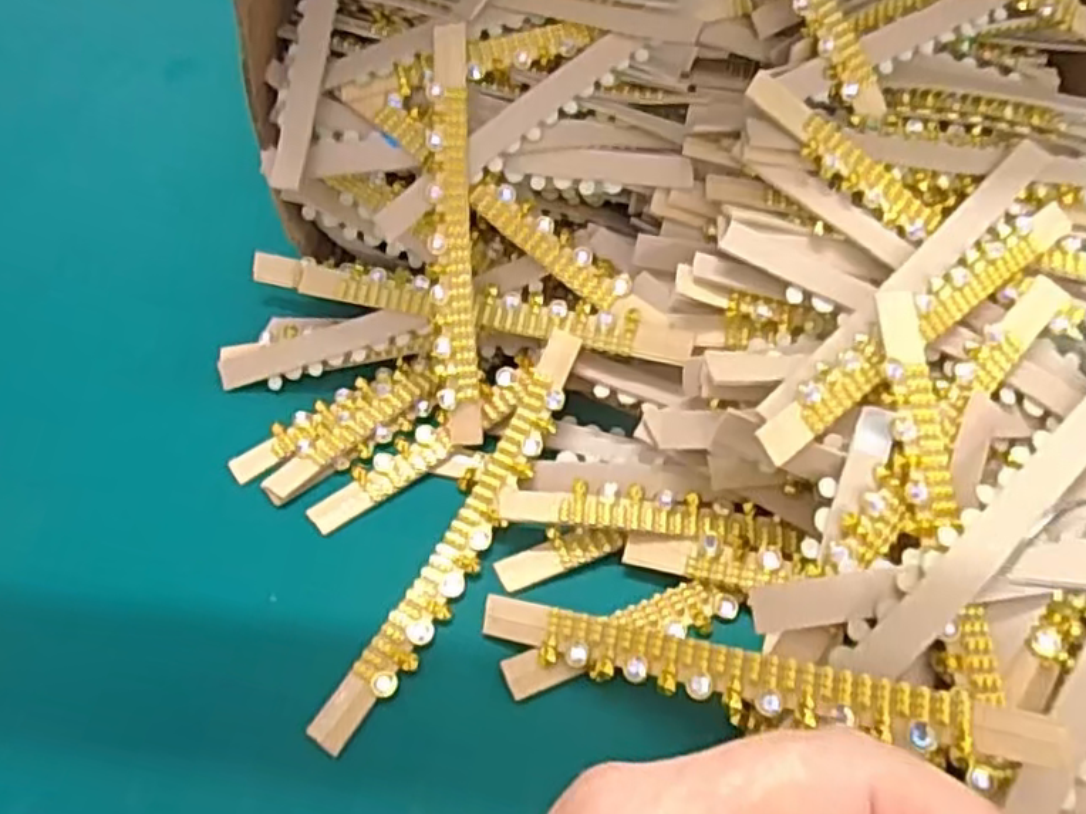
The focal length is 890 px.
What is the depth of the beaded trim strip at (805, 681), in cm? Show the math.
Edges: (484, 626), (1065, 750)
Physical size ~ 21.2 cm
Size in pixels = sqrt((1065 - 484)**2 + (750 - 626)**2) = 594 px
Distance from the camera = focal length * physical size / size in pixels = 890 * 21.2 / 594 = 31.8 cm
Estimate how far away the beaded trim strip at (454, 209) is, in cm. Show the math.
Edges: (443, 23), (464, 447)
Physical size ~ 20.2 cm
Size in pixels = sqrt((464 - 443)**2 + (447 - 23)**2) = 425 px
Distance from the camera = focal length * physical size / size in pixels = 890 * 20.2 / 425 = 42.3 cm
